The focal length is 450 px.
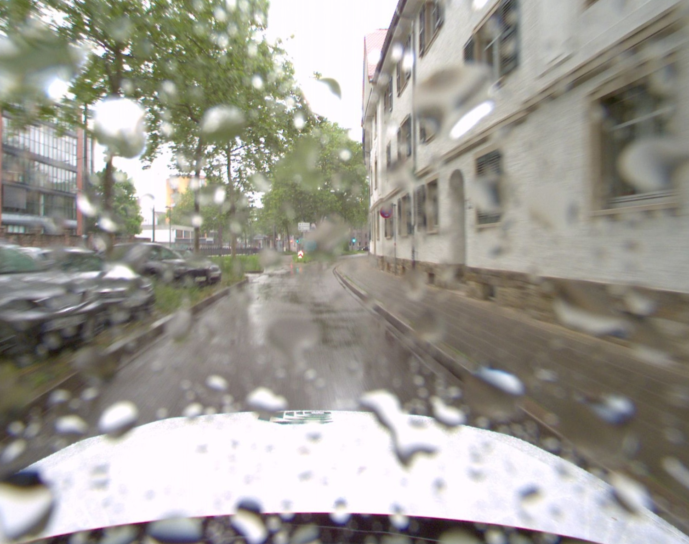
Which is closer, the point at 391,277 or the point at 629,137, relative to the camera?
the point at 629,137

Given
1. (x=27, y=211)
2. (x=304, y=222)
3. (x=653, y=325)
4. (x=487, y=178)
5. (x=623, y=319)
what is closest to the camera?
(x=653, y=325)

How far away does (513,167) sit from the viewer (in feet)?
30.0

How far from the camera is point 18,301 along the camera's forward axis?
188 inches

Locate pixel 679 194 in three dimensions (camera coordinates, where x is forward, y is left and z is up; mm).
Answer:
(5293, -3572, 850)

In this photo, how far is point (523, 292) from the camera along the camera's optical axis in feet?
28.9

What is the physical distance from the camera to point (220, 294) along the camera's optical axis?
1310 centimetres

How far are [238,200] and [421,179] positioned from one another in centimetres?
1812

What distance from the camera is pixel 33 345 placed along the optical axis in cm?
502

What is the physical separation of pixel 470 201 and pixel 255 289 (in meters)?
7.07

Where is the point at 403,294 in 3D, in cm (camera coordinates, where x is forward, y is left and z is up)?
(1153, -141, -52)

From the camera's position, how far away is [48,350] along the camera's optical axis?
501cm

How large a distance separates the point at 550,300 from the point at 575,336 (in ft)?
4.22

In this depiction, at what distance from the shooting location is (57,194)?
4434cm

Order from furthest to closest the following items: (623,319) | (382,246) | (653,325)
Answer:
(382,246) → (623,319) → (653,325)

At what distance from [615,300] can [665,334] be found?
83 cm

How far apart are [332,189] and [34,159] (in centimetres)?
3319

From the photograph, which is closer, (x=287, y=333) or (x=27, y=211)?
(x=287, y=333)

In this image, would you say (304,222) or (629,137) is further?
(304,222)

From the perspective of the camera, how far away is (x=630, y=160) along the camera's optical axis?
22.1 ft

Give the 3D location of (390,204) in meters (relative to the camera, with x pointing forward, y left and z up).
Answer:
(19.93, -1.91, 2.96)

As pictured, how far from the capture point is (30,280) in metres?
4.82

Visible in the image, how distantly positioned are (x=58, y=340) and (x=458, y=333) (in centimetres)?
539
